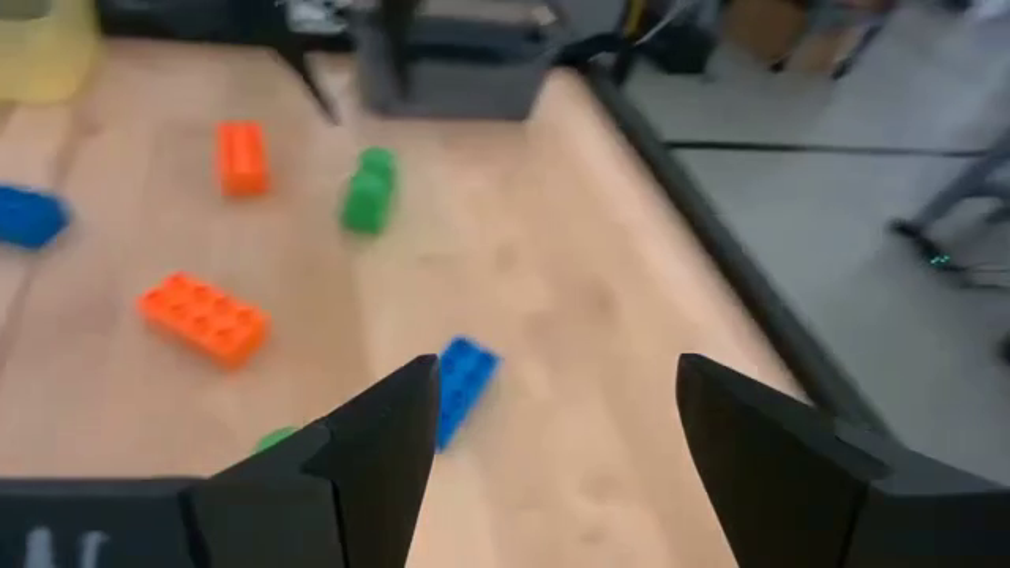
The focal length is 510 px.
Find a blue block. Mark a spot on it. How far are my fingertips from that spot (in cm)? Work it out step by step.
Where the fingertips would meet: at (555, 375), depth ≈ 10.9 cm
Blue block: at (33, 212), depth ≈ 30.3 cm
Ahead = object depth − fingertip depth = 30.3 − 10.9 = 19.4 cm
Right of the fingertips ≈ -29.3 cm
Down from the fingertips ≈ -6.5 cm
Straight-line distance = √(ahead² + right² + down²) = √(19.4² + (-29.3)² + (-6.5)²) = 35.7 cm
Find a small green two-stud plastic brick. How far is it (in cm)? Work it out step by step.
Pixel: (373, 182)
Opposite edges: (360, 231), (382, 148)
Span in the image = √((382 − 360)² + (231 − 148)²) = 86 px
True span ≈ 6.4 cm
Depth = focal length × true span / span in the image = 510 × 6.4 / 86 = 38.0 cm
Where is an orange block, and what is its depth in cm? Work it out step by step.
Pixel: (218, 324)
Opposite edges: (157, 287), (257, 347)
Span in the image = √((257 − 157)² + (347 − 287)²) = 117 px
True span ≈ 6.5 cm
Depth = focal length × true span / span in the image = 510 × 6.5 / 117 = 28.3 cm
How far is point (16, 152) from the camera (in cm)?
35.6
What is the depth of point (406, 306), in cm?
34.3
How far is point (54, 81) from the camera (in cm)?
38.6
